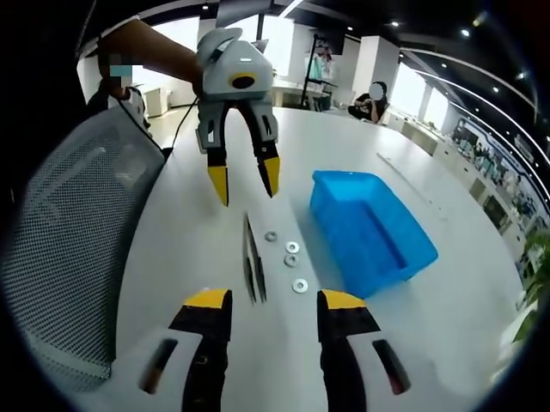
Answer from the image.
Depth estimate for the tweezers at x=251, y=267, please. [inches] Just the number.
7.1
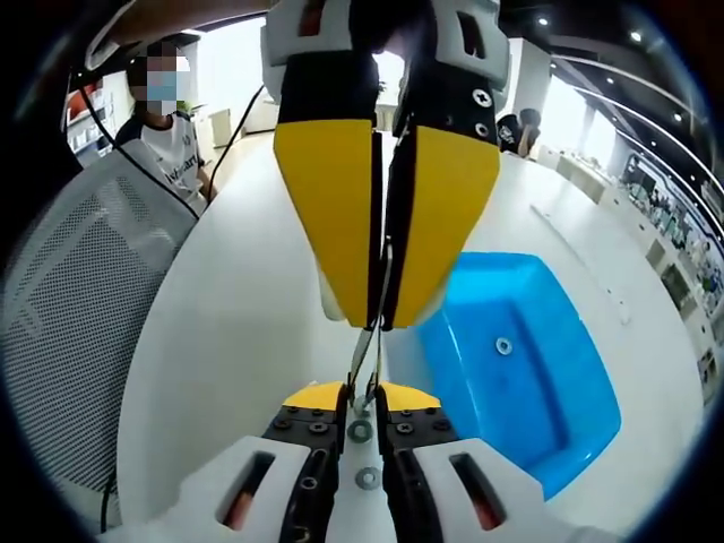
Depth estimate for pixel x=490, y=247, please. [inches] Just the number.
10.2
